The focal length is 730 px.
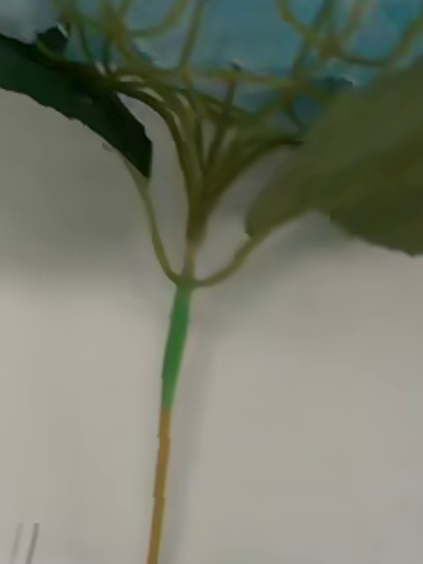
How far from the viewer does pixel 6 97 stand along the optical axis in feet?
0.654

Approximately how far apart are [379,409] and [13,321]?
0.345 ft

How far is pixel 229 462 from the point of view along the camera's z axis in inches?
8.12

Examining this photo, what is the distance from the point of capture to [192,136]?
197 millimetres

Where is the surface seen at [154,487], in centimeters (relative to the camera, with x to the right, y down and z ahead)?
(-1.6, 5.7, 20.6)

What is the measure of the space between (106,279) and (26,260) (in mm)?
23

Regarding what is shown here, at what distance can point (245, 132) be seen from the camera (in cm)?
19.6

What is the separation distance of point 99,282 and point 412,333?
0.089 meters

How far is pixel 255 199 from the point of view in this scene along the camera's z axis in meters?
0.201

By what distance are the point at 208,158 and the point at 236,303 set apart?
0.041 metres

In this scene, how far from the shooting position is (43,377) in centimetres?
20.3

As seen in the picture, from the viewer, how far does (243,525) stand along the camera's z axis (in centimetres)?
20.7

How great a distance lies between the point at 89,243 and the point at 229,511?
8.5 centimetres

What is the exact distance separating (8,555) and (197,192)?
0.115 meters

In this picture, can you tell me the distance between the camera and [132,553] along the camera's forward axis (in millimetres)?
206

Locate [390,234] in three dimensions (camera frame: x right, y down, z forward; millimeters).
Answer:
(49, -13, 201)

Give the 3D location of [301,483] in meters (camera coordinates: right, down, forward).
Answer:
(0.025, 0.057, 0.207)

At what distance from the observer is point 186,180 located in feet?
0.662
